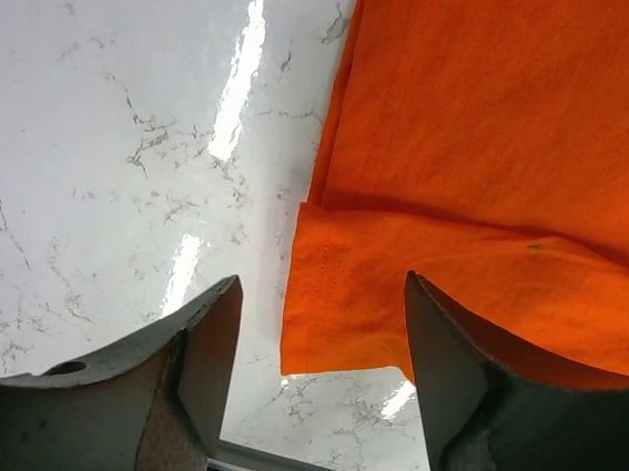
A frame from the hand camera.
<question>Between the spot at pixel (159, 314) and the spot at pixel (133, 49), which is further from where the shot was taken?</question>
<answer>spot at pixel (159, 314)</answer>
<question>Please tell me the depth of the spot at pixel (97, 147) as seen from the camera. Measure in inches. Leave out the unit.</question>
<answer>7.2</answer>
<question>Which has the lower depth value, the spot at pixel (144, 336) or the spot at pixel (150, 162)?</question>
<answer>spot at pixel (144, 336)</answer>
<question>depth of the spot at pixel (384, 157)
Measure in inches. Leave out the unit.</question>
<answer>6.8</answer>
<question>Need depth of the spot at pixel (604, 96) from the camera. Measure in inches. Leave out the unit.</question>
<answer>6.0</answer>
